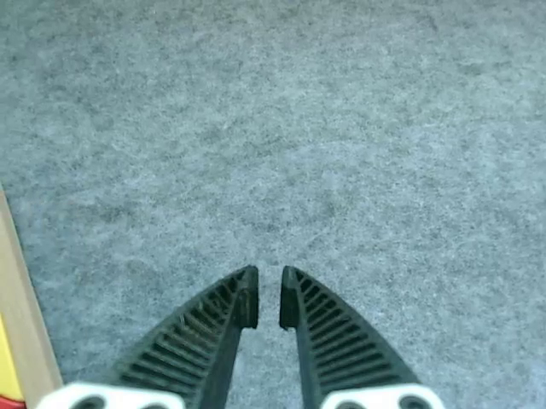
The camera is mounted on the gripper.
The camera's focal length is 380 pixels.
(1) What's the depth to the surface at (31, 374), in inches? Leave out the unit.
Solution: 5.6
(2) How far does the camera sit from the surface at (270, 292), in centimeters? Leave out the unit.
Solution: 16.6
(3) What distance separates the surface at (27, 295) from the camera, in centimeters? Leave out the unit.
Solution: 16.0
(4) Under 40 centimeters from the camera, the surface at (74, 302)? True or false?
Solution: true
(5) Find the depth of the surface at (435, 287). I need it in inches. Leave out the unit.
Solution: 6.6
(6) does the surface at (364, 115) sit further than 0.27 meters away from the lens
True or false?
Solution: false
